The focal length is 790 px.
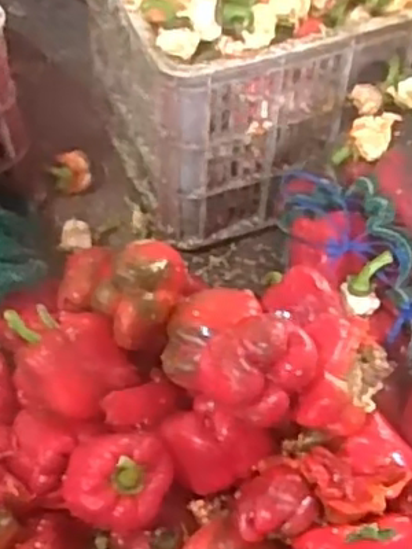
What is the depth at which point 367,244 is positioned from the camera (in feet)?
2.836

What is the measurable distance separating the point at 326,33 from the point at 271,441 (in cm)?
44.1

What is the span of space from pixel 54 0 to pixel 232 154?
61.1 centimetres

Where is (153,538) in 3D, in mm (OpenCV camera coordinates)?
(-50, 249, 720)

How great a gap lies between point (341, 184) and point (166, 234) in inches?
10.14

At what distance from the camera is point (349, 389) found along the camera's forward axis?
704 mm

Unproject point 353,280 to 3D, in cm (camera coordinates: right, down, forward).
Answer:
(15.6, 0.8, 85.0)

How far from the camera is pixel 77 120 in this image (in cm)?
128.1

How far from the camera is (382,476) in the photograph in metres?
0.702

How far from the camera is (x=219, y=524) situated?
69.8 cm

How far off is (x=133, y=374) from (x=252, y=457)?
14.2cm

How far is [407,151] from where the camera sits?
0.864 metres

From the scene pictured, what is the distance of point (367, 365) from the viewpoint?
0.730 metres

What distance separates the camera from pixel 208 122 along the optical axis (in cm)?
92.0

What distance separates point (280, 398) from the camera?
673 millimetres

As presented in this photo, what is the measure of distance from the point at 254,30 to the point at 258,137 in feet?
0.440

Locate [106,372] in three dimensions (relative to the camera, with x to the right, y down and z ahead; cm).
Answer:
(-9.6, 9.5, 75.5)
